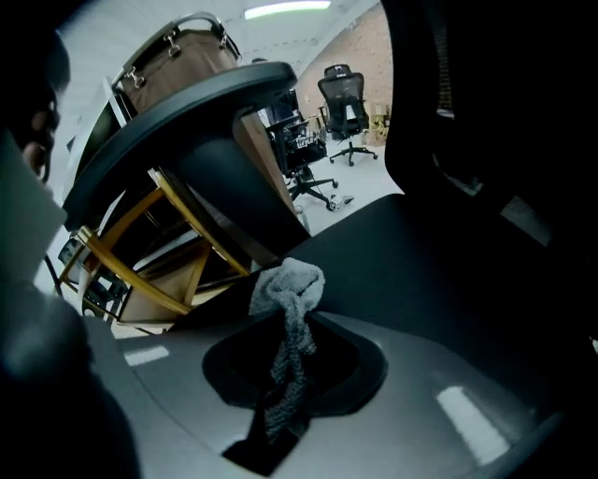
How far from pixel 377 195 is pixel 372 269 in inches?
49.73

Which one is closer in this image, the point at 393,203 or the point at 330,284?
the point at 330,284

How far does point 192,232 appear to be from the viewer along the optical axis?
18.80 inches

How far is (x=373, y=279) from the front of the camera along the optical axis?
0.12 meters

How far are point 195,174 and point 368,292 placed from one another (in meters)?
0.19

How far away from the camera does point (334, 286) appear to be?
12.2 centimetres

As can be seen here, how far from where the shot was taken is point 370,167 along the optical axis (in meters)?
1.51

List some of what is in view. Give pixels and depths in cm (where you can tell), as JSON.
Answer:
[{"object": "seat", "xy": [420, 253]}, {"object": "brown bag", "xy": [182, 56]}, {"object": "bunched grey cloth", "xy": [291, 285], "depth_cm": 11.1}]

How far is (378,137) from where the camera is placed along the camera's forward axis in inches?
76.69

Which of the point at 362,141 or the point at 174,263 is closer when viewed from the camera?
the point at 174,263

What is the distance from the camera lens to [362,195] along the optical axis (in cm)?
117.8

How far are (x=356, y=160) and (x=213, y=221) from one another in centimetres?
198.7

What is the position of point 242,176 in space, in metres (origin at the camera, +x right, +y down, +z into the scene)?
(-0.058, -0.064, 0.129)

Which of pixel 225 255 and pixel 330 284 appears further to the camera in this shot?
pixel 225 255

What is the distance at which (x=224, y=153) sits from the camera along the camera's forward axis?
111 mm

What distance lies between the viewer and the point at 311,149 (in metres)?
0.82

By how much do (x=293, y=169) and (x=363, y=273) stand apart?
974 millimetres

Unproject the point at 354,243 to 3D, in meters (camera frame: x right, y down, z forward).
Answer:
(0.058, 0.004, 0.146)
